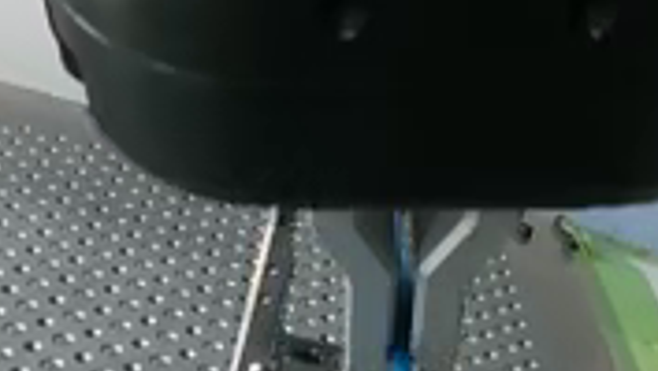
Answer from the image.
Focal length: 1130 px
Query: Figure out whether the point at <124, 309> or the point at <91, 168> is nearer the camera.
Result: point at <124, 309>
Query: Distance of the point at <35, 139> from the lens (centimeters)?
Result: 63.7
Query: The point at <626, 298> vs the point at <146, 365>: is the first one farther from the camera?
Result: yes
